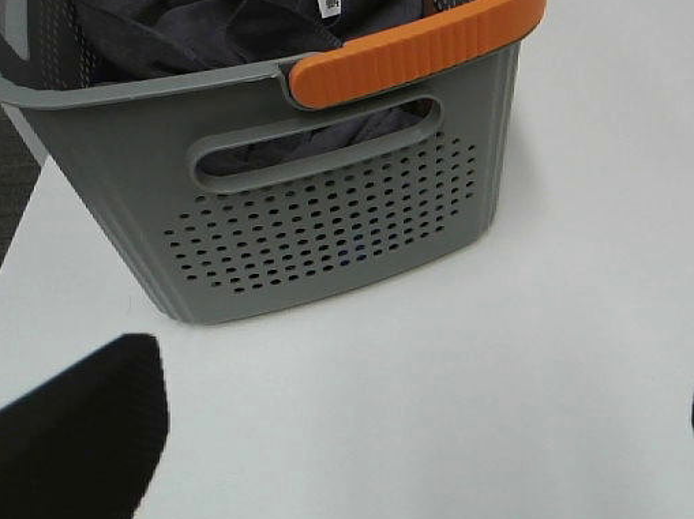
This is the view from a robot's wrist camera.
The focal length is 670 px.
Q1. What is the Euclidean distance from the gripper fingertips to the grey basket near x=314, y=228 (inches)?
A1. 9.7 inches.

